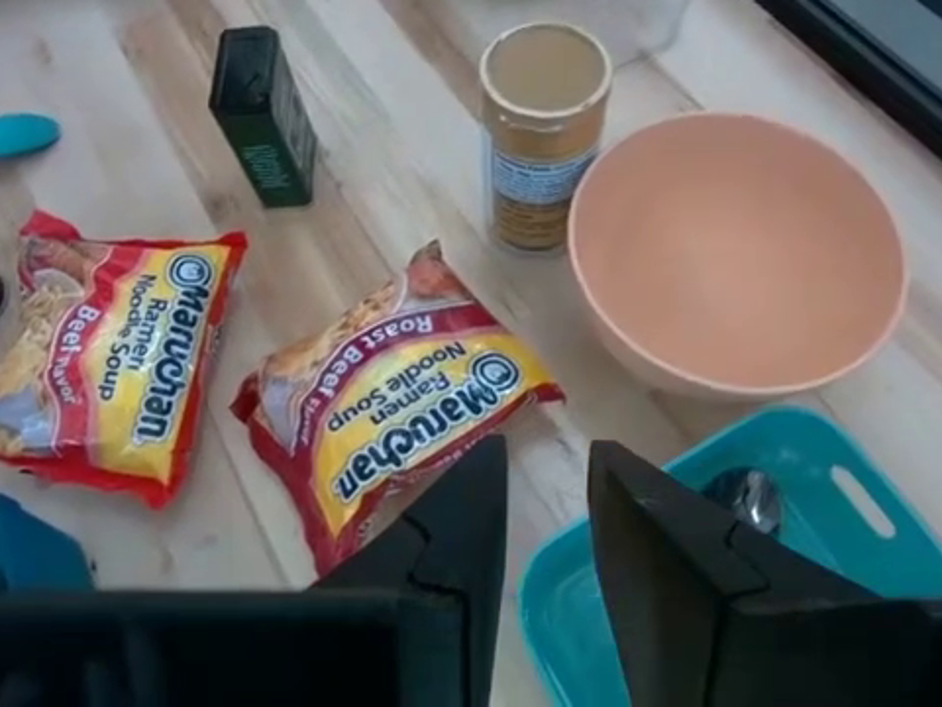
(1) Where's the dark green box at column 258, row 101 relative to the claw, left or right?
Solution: Pretty sure it's left.
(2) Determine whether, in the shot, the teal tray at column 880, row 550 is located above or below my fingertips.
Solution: In the shot, the teal tray at column 880, row 550 is below the fingertips.
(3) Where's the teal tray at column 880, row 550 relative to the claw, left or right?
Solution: Pretty sure it's right.
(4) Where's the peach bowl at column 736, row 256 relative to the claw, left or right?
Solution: Pretty sure it's right.
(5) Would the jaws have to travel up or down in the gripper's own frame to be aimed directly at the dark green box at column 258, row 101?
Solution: The gripper should go up.
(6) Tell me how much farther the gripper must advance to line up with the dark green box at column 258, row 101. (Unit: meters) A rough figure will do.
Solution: Around 0.24 meters to go.
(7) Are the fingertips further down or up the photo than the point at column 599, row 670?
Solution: The fingertips are further up in the photo.
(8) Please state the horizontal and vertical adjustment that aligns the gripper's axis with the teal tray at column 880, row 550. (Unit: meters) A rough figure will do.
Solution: The gripper should go 0.15 meters right and 0.11 meters down.
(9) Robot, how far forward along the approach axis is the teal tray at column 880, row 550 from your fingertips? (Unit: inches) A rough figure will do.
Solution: 5 inches forward.
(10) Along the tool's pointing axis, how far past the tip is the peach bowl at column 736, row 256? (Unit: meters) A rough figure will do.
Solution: Close to 0.24 meters.
